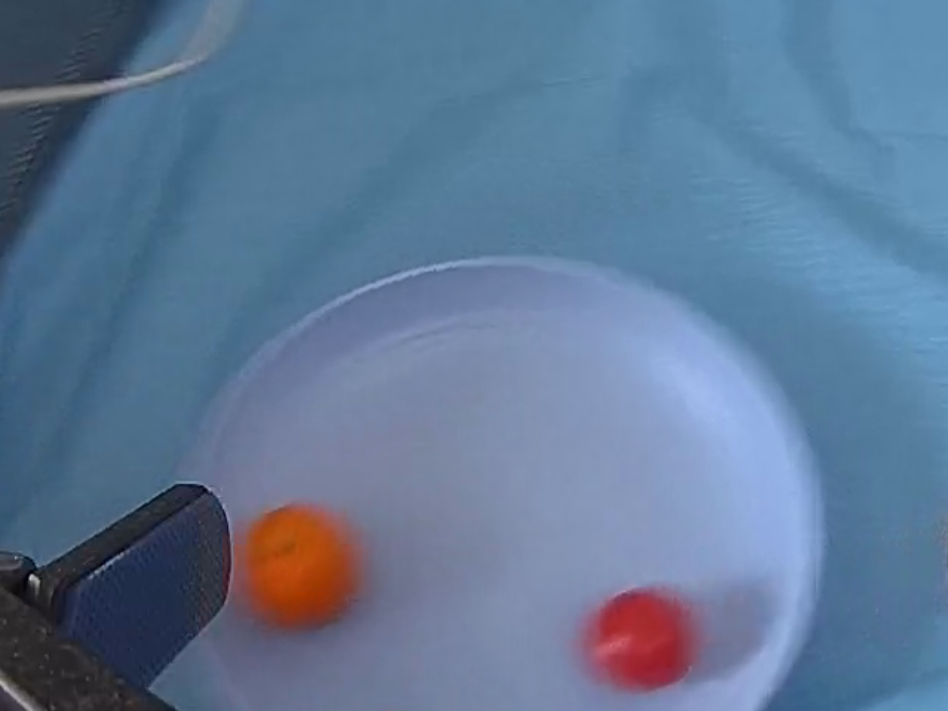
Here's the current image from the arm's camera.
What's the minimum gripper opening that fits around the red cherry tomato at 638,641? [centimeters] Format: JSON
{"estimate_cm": 3.1}

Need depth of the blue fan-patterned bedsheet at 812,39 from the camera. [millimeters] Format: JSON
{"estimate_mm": 472}

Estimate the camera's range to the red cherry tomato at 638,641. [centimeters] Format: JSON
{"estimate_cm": 29.3}

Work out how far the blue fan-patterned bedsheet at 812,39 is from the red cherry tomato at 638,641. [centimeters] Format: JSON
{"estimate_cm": 27.9}

